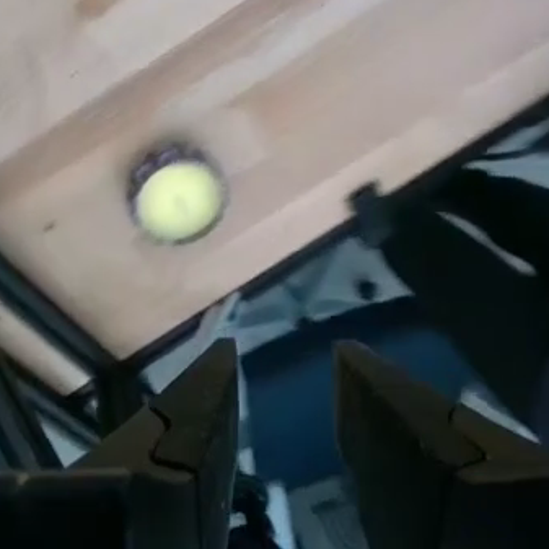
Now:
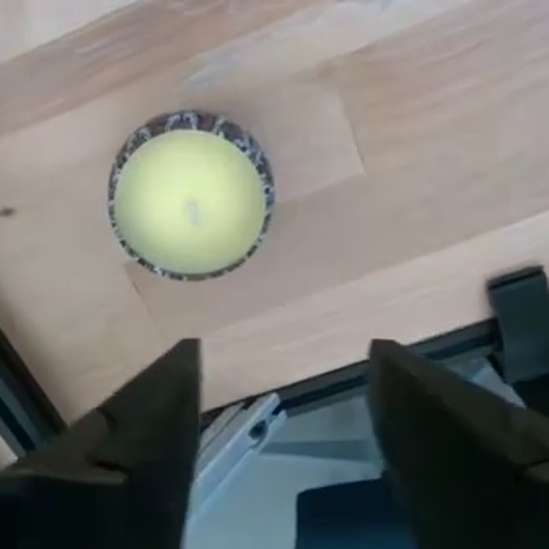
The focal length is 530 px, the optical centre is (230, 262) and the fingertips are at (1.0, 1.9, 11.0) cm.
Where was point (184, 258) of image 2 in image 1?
[182, 232]
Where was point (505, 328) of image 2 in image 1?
[362, 220]
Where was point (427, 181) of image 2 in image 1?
[304, 149]
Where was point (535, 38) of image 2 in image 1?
[350, 56]
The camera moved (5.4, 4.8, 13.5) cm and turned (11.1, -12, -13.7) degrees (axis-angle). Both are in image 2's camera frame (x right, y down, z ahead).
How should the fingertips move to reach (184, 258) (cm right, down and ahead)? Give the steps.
In image 1: (182, 232)
Lens distortion: small
Corrected for the turn = (182, 232) rotated by (-11.1, 12, 13.7) degrees = (289, 337)
Parallax in x = 289 - 184 = 105 px
Pixels from centre = 289 - 230 = 59 px
Depth = (focal length * move right - pixels from centre * move ahead) / parallax = (530 * 5.4 - 59 * 13.5) / 105 = (2862 - 796.5) / 105 = 2065.5 / 105 = 19.7 cm
Right of the camera = (x - centre x) * depth / focal length = (184 - 230) * 19.7 / 530 = -1.7 cm
Down from the camera = (y - centre y) * depth / focal length = (258 - 262) * 19.7 / 530 = -0.1 cm
From the fingertips = (right, down, depth) - fingertips = (-1.7, -0.1, 19.7) - (1.0, 1.9, 11.0) = (-2.7, -2.0, 8.7) cm
Would closing now pinch that exact spot? no
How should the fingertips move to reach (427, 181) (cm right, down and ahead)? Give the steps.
In image 1: (304, 149)
Lens distortion: small
Corrected for the turn = (304, 149) rotated by (-11.1, 12, 13.7) degrees = (433, 284)
Parallax in y = 284 - 181 = 103 px
Pixels from centre = 284 - 262 = 22 px
Depth = (focal length * move down - pixels from centre * move ahead) / parallax = (530 * 4.8 - 22 * 13.5) / 103 = (2544 - 297) / 103 = 2247 / 103 = 21.8 cm
Right of the camera = (x - centre x) * depth / focal length = (427 - 230) * 21.8 / 530 = 8.1 cm
Down from the camera = (y - centre y) * depth / focal length = (181 - 262) * 21.8 / 530 = -3.3 cm
From the fingertips = (right, down, depth) - fingertips = (8.1, -3.3, 21.8) - (1.0, 1.9, 11.0) = (7.1, -5.2, 10.8) cm
Would closing now pinch that exact spot? no
